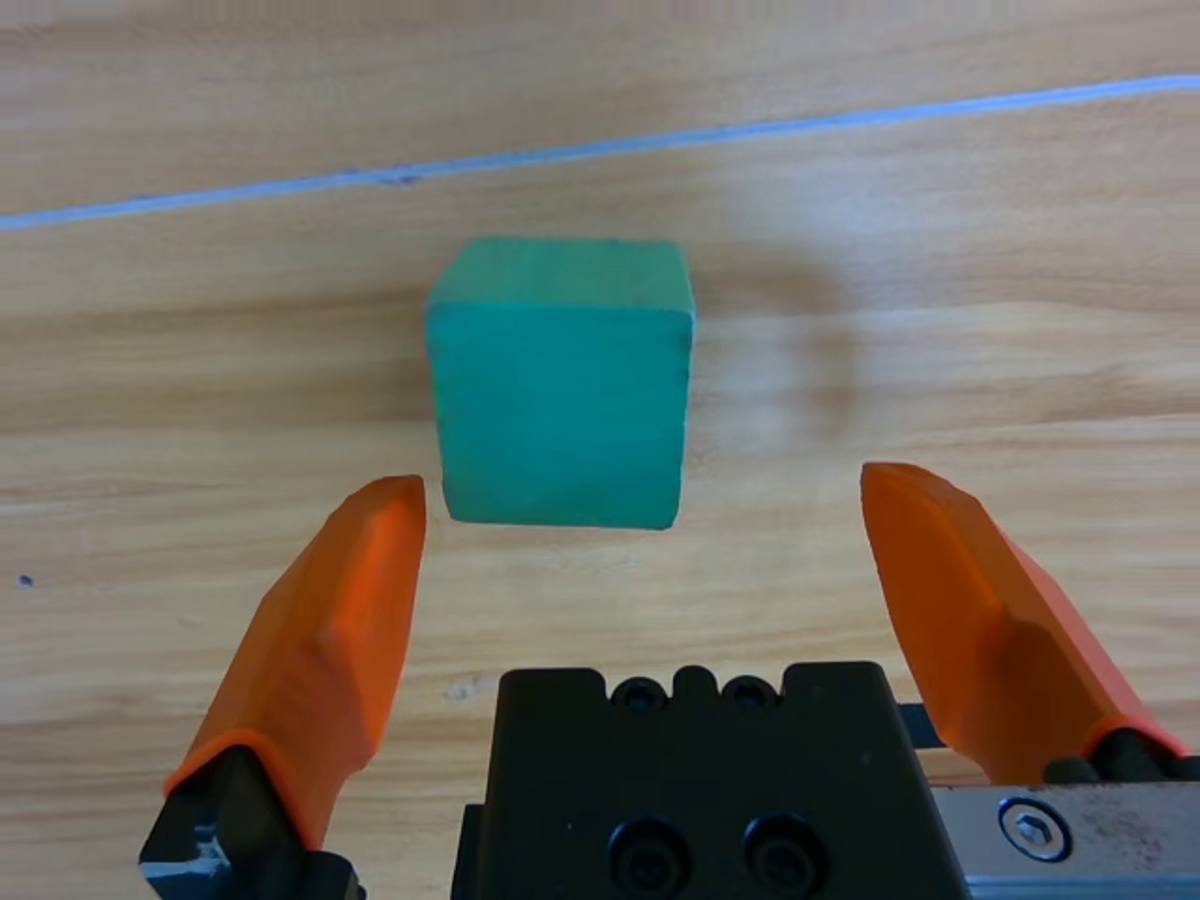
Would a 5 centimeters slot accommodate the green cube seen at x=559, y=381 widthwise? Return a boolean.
True
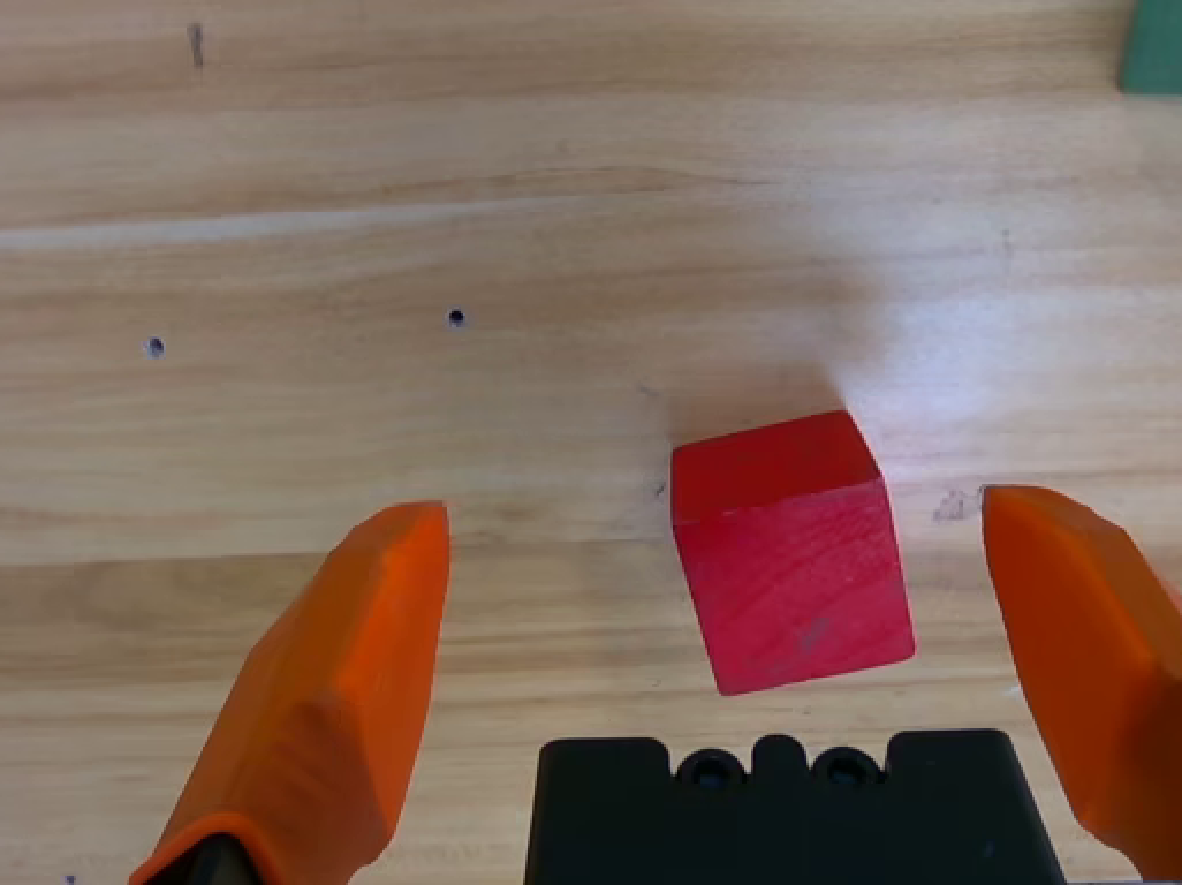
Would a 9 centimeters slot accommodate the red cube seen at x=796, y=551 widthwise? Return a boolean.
True
